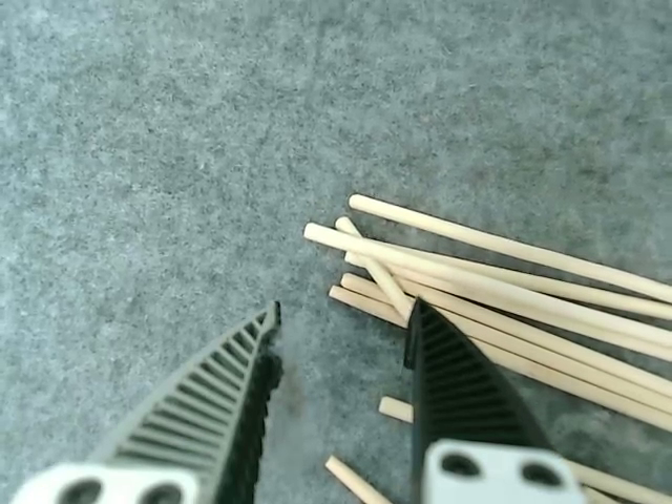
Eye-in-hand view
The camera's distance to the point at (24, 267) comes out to 15.9 cm.
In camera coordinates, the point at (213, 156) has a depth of 16.0 cm.
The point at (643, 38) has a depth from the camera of 16.3 cm.
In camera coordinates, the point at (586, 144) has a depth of 16.3 cm.
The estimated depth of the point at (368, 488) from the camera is 14.5 cm.
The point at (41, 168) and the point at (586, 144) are 18.4 cm apart.
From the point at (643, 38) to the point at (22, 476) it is 25.2 cm.
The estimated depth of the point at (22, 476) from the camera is 15.3 cm.
